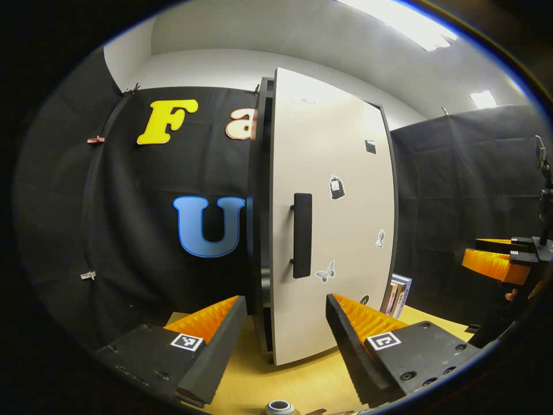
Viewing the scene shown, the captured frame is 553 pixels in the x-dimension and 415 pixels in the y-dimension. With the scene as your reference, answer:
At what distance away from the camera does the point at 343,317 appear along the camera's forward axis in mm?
97

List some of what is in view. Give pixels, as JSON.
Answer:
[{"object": "handle", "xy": [302, 235]}]

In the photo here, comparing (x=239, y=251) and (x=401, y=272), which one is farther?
(x=401, y=272)

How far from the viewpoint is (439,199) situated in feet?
2.89

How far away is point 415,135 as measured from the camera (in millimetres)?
1002

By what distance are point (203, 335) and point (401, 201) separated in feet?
4.76

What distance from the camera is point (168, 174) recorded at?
27.95 inches

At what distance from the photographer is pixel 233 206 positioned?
80.0 centimetres

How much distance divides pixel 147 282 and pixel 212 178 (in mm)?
642

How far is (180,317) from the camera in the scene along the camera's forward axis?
62.2 centimetres

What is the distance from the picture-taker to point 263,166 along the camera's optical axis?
1.174 ft

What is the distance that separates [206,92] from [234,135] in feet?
1.25

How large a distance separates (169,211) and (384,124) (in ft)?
2.92

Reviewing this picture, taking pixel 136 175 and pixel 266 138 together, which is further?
pixel 136 175

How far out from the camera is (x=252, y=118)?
2.865ft

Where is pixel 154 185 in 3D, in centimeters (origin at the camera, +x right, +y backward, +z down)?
(-54.3, -68.3, -11.0)

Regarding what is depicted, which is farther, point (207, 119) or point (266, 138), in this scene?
point (207, 119)

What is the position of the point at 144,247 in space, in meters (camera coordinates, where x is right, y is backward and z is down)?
(-0.592, -0.651, 0.198)
